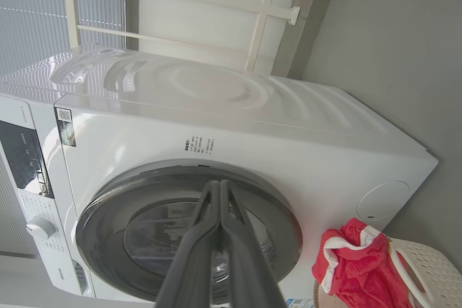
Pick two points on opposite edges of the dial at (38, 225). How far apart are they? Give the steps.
Physical size ~ 5.6 cm
Endpoints: (32, 218), (48, 238)
Size in pixels = sqrt((48 - 32)**2 + (238 - 218)**2) = 26 px
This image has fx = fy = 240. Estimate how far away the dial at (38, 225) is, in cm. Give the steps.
Depth = focal length * physical size / size in pixels = 240 * 5.6 / 26 = 51.7 cm
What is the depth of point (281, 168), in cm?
41.8
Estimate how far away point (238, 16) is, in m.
1.147
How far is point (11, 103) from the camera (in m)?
0.379
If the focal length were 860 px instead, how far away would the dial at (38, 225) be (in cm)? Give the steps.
Depth = focal length * physical size / size in pixels = 860 * 5.6 / 26 = 185.2 cm
